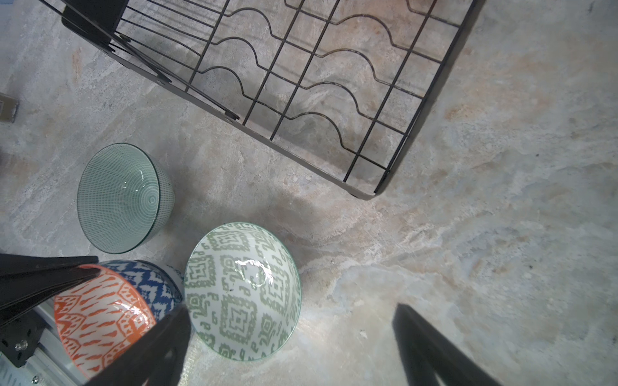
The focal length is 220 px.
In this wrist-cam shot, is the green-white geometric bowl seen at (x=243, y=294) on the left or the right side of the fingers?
Hmm, left.
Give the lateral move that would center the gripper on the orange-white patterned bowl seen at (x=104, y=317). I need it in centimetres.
19.6 centimetres left or so.
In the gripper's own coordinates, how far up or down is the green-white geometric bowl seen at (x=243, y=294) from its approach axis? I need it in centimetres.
Move 12.0 centimetres down.
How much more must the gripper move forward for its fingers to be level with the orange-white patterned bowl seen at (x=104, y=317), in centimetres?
8.8 centimetres.
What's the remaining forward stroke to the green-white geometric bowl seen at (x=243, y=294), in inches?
It's 4.4 inches.
